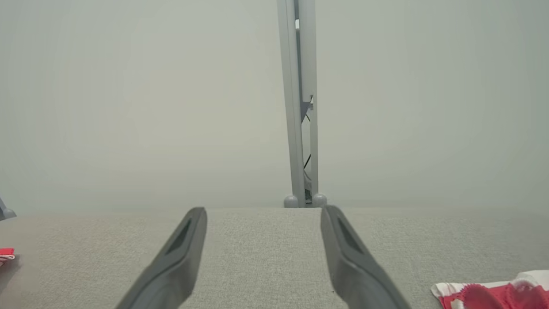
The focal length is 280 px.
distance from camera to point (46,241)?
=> 428 mm
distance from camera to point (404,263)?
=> 321 mm
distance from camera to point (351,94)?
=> 667 mm
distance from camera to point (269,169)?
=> 750 mm
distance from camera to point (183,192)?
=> 794 mm
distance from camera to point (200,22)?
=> 641 mm
